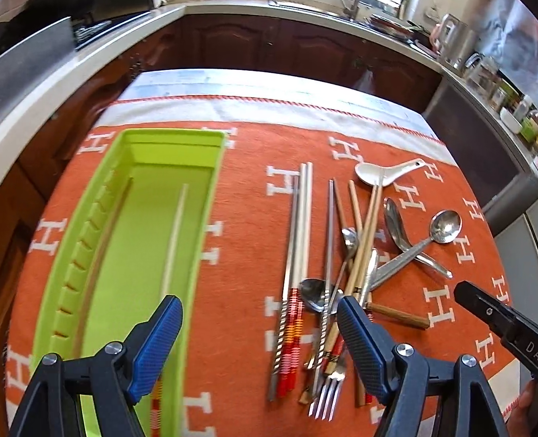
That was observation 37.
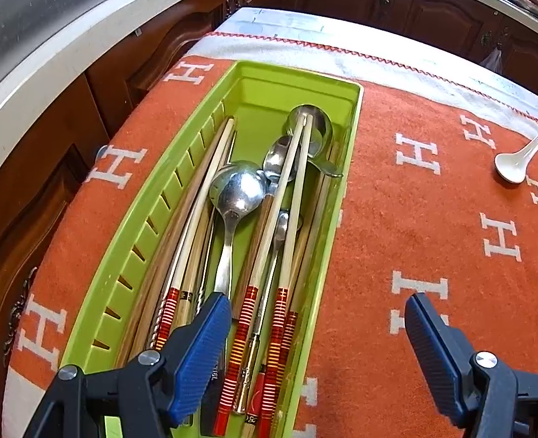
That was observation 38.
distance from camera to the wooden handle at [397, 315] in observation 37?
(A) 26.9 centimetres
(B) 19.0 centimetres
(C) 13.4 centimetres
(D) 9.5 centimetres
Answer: (B)
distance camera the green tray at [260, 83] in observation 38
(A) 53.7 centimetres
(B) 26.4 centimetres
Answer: (B)
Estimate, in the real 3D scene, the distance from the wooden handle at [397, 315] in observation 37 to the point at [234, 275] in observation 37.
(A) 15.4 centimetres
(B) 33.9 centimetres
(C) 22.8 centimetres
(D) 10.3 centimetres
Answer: (A)
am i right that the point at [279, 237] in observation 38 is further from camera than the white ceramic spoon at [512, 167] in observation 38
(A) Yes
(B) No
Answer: (B)
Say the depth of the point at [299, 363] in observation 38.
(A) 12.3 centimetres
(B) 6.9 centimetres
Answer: (A)
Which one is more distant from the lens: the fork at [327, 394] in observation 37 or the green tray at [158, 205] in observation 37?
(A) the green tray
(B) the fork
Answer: (A)
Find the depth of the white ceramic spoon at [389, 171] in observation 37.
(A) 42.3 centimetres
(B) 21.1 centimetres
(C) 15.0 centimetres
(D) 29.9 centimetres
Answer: (D)
